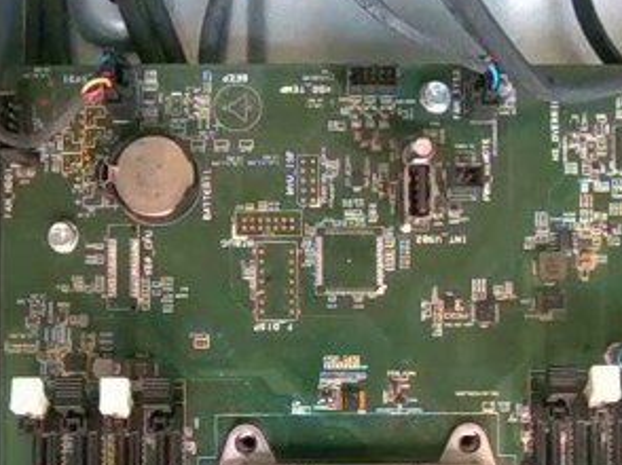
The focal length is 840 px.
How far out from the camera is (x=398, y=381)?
0.21 meters

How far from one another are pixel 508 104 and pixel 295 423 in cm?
9.8

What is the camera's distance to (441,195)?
0.705 feet

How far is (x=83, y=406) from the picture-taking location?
19.5 centimetres

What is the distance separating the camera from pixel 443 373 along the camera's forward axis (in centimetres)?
20.8

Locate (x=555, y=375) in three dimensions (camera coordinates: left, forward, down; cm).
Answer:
(-5.7, 19.3, 3.3)

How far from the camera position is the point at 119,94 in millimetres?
206

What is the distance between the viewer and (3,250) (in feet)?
0.70

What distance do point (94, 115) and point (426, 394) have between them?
11.0 centimetres

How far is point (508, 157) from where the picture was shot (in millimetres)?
218

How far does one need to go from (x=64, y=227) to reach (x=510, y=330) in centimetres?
11.5

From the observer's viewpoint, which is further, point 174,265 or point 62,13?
point 62,13

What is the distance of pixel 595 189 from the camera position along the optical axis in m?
0.22

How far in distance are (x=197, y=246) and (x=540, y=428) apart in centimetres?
9.7

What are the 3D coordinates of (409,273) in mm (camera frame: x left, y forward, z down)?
(-25, 213, 11)

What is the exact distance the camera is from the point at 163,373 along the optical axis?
209 mm

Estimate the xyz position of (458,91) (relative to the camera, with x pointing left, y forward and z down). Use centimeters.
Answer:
(-3.8, 22.1, -3.5)

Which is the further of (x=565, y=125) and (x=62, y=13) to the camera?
(x=62, y=13)

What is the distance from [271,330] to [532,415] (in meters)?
0.07

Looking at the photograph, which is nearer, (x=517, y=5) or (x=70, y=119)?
(x=70, y=119)

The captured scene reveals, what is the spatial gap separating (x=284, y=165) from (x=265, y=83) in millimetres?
22
